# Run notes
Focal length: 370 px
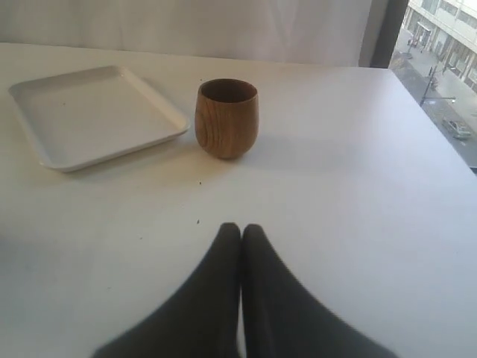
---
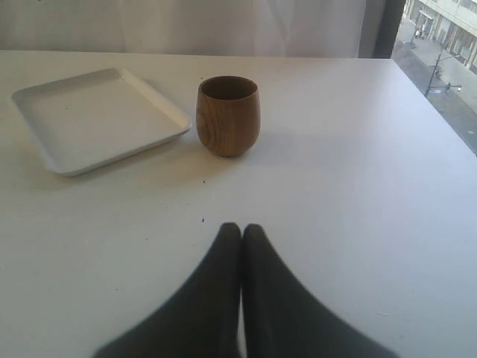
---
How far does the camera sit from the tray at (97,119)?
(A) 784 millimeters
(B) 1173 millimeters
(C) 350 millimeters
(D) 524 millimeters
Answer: D
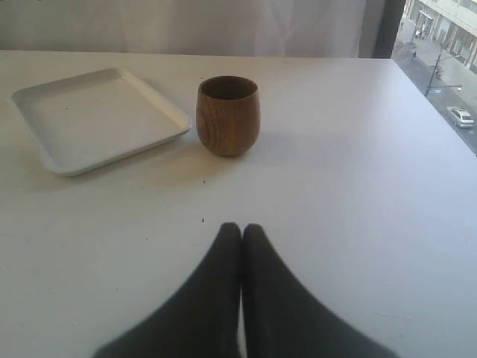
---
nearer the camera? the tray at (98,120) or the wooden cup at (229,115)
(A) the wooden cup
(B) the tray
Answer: A
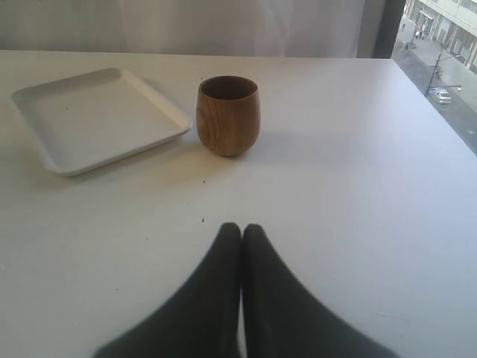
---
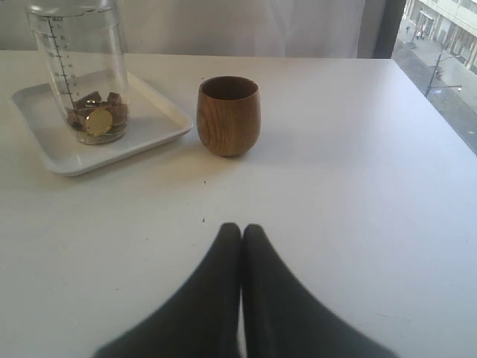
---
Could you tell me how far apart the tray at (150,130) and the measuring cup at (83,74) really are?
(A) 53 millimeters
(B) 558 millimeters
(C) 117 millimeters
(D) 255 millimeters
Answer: C
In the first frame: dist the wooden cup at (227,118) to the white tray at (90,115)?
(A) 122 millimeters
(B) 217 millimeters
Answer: B
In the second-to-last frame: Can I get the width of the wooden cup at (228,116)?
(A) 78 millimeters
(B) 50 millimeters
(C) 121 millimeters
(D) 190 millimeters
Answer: A
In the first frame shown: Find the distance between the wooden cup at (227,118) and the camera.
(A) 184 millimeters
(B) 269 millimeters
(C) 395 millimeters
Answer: C
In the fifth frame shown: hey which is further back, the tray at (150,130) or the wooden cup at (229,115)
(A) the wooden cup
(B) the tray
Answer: B
